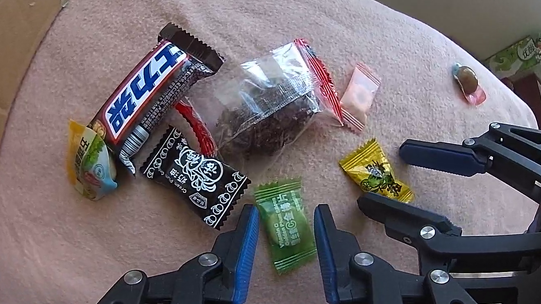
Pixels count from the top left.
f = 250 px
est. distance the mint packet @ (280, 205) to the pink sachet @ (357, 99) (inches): 3.1
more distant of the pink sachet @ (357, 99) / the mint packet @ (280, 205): pink sachet
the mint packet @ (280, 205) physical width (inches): 0.9
